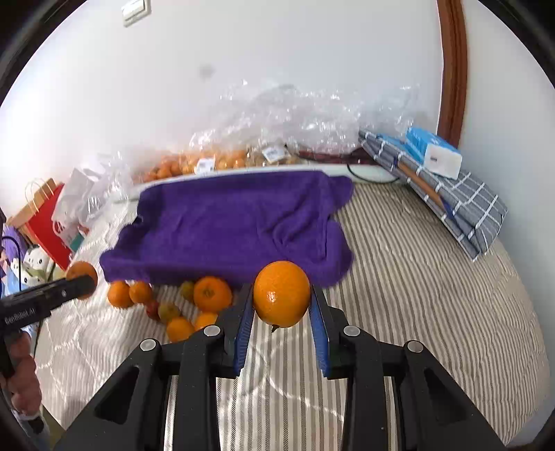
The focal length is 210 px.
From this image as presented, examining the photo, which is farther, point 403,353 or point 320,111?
point 320,111

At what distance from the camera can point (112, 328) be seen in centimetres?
20.8

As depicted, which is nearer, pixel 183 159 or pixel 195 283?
pixel 195 283

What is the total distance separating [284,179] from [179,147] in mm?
345

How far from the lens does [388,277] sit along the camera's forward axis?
0.235 meters

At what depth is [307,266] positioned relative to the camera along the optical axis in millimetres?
216

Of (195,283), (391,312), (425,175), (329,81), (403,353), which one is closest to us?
(403,353)

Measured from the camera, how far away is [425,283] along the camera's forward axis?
0.219m

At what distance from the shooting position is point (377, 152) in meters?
0.346

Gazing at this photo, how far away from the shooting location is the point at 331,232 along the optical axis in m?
0.250

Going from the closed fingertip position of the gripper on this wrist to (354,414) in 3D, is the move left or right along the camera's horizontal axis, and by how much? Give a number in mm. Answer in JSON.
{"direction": "right", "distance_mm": 18}

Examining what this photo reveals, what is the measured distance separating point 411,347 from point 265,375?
0.518 feet

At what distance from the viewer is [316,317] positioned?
93 millimetres

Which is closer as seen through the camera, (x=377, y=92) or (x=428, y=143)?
(x=428, y=143)

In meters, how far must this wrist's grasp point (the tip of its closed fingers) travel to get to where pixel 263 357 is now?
0.102

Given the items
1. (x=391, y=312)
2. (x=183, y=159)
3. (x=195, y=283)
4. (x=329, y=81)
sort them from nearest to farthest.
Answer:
1. (x=391, y=312)
2. (x=195, y=283)
3. (x=329, y=81)
4. (x=183, y=159)

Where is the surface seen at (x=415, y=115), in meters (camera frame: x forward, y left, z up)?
(0.417, -0.356, 0.322)

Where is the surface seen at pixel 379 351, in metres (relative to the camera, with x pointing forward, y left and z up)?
(0.063, -0.035, -0.041)

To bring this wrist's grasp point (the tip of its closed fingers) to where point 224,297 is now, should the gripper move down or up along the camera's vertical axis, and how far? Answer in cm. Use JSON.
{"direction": "down", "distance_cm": 2.7}

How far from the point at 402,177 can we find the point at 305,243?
0.688 ft

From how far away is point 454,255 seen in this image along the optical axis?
240 millimetres

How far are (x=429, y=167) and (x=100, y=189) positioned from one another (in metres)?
0.684

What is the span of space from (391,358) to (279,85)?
527mm

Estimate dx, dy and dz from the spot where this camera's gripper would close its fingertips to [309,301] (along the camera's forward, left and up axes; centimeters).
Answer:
(-1.9, -1.4, 0.2)

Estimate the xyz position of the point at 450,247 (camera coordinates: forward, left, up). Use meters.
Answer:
(0.250, -0.257, -0.017)

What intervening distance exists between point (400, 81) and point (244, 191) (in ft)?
1.575

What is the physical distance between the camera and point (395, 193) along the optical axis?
0.352 m
